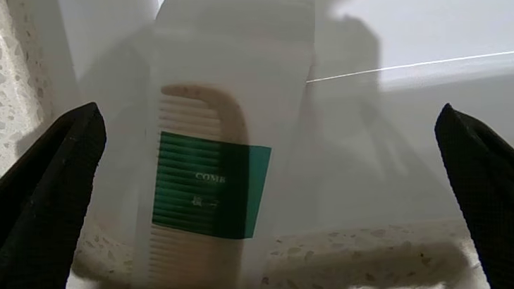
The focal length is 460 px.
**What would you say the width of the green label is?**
approx. 0.028 meters

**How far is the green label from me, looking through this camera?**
approx. 0.121 meters

